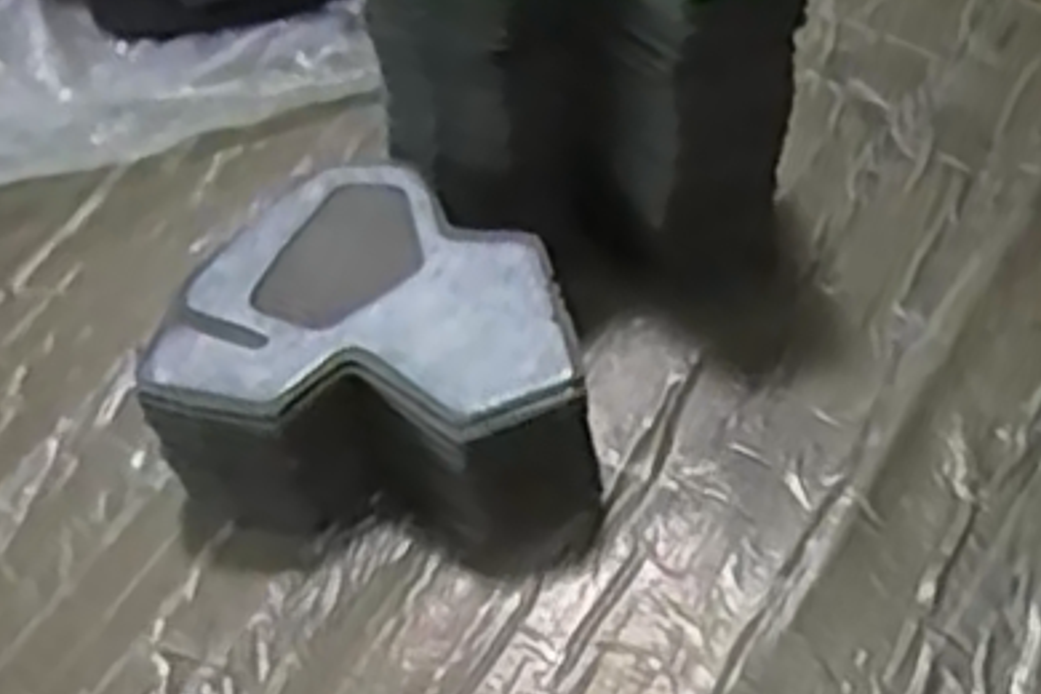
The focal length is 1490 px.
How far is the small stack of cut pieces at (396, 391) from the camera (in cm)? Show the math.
Edge pixels: (135, 364), (584, 367)
Actual span: about 14.1 cm
Span in pixels = sqrt((584 - 135)^2 + (367 - 364)^2) = 449 px
Distance = focal length * actual span / span in pixels = 1490 * 14.1 / 449 = 46.8 cm
